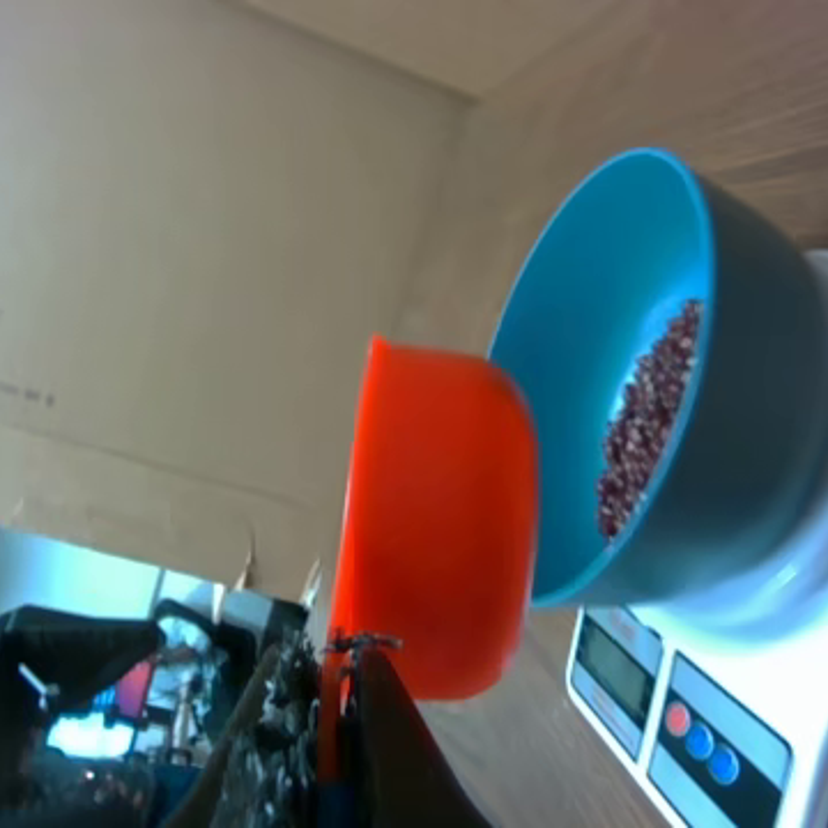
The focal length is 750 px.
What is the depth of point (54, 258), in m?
1.01
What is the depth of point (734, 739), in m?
0.26
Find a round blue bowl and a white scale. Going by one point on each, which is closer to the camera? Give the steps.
Round blue bowl: pixel (654, 242), depth ≈ 30.4 cm
White scale: pixel (725, 679), depth ≈ 26.5 cm
Depths: 26.5 < 30.4
Closer to the camera: white scale
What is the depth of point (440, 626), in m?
0.12
